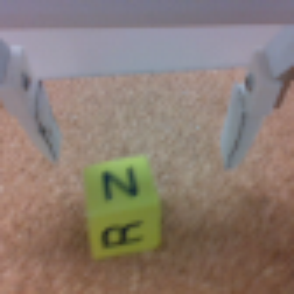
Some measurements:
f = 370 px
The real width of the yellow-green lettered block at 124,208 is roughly 3.2 cm.
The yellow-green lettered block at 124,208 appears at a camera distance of 17.0 cm.
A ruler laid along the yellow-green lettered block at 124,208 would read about 4.6 cm.
